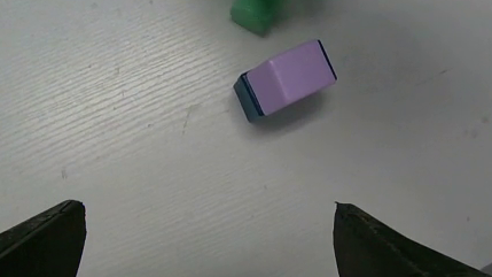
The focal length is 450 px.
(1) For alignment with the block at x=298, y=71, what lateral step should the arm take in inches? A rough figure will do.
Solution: right 2 inches
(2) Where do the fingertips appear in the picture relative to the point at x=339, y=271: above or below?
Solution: above
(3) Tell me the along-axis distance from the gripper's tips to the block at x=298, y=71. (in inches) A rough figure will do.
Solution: 5 inches
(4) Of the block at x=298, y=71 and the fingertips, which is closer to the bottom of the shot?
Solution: the fingertips
